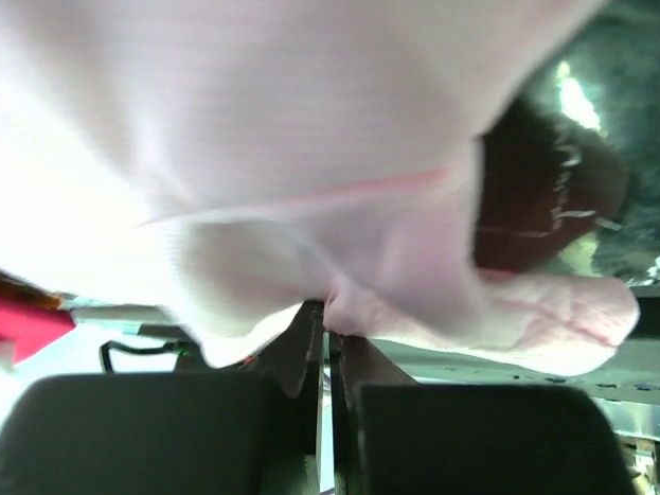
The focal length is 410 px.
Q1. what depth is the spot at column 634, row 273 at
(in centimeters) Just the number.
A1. 7.3

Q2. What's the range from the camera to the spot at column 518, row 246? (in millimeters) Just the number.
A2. 71

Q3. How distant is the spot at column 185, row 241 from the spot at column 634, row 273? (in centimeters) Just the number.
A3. 8.9

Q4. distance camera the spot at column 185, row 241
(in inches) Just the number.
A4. 3.6

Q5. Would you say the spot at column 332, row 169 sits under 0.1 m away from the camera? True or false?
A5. true

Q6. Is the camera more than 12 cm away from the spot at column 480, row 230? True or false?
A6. false

